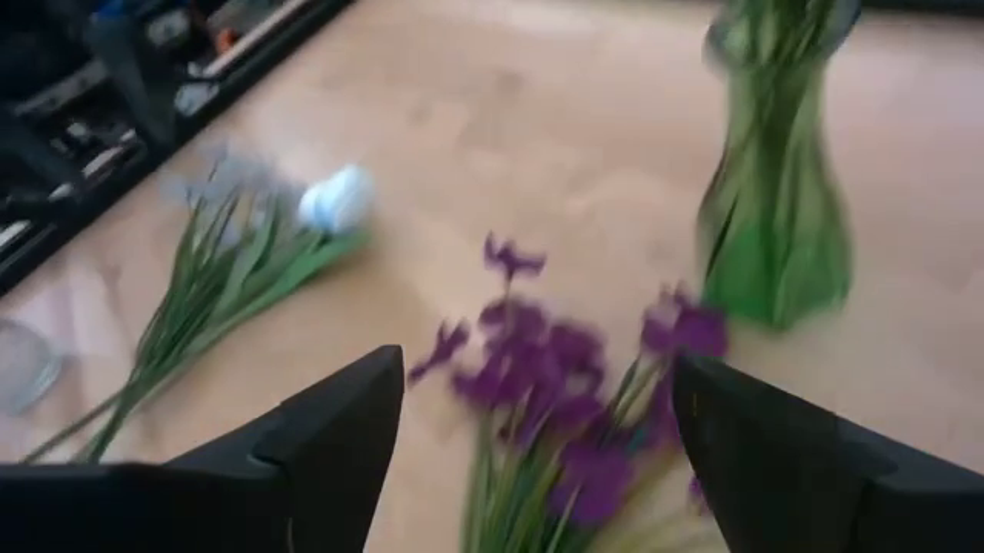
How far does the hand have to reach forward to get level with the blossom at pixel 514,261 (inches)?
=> Around 7.2 inches to go.
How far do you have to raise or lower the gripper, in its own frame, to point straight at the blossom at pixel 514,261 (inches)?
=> Go 1.5 inches down.
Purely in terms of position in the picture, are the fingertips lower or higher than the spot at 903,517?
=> The fingertips are higher in the picture.
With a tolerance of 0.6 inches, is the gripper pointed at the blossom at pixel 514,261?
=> No
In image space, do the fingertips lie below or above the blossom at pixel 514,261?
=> In the photo, the fingertips are below the blossom at pixel 514,261.
